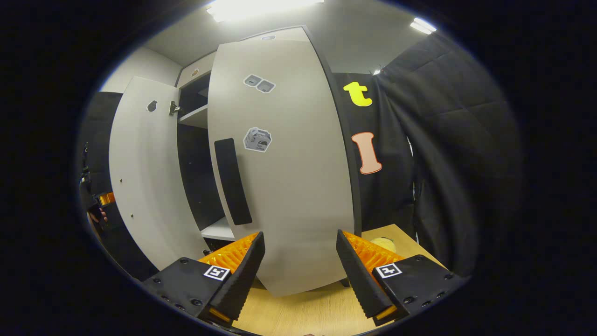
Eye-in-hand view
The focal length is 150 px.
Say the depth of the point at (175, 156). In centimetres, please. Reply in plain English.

The estimated depth of the point at (175, 156) from the camera is 35.5 centimetres.

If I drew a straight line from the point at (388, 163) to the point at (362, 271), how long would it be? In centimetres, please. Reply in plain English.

The 3D distance between the point at (388, 163) and the point at (362, 271) comes to 101.8 centimetres.

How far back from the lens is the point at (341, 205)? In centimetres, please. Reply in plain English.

The estimated depth of the point at (341, 205) from the camera is 29.5 centimetres.

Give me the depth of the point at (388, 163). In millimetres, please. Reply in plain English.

From the viewpoint of this photo, the point at (388, 163) is 899 millimetres away.

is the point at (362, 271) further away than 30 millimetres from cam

yes

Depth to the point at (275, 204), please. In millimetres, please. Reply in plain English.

In camera coordinates, the point at (275, 204) has a depth of 275 millimetres.

